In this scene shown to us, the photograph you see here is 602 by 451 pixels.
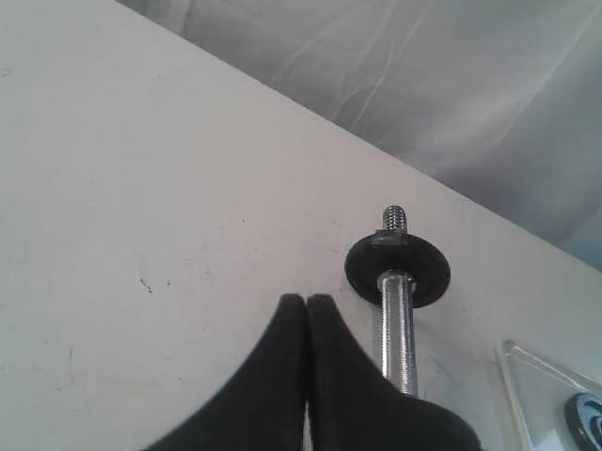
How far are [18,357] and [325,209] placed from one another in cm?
33.2

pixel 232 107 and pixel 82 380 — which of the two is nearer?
pixel 82 380

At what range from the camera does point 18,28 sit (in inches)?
18.05

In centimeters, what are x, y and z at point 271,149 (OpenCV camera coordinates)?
(-3.3, -6.6, 55.2)

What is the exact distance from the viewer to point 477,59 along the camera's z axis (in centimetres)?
67.7

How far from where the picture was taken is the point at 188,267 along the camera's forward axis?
34.2cm

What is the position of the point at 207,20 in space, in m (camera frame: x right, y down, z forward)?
(-0.134, -0.270, 0.681)

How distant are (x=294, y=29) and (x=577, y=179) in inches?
20.42

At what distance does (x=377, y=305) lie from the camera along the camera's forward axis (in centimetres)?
42.4

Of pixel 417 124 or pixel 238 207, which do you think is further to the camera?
pixel 417 124

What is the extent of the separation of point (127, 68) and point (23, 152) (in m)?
0.210

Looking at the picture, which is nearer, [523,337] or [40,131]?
[40,131]

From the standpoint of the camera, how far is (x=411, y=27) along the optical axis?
0.663m

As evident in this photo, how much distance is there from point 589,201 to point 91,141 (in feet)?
2.550

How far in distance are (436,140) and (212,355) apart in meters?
0.571

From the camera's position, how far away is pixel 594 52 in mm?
651

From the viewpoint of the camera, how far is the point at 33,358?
9.54 inches

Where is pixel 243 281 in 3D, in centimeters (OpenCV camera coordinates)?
(-4.4, 6.0, 36.1)

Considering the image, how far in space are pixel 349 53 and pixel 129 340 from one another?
1.783 ft

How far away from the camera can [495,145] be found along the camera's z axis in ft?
2.453

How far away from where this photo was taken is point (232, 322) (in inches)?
12.83

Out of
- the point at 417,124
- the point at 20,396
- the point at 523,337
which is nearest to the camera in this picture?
the point at 20,396

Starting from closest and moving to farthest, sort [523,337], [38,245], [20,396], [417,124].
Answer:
[20,396], [38,245], [523,337], [417,124]
